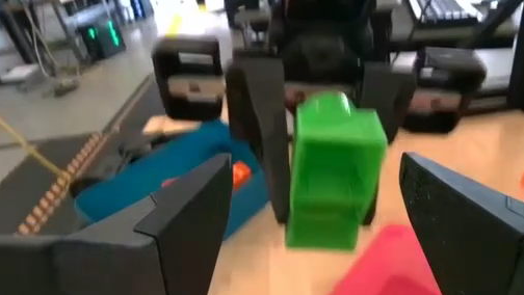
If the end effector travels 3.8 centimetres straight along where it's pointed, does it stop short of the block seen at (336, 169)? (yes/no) No.
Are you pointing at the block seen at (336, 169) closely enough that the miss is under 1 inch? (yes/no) Yes.
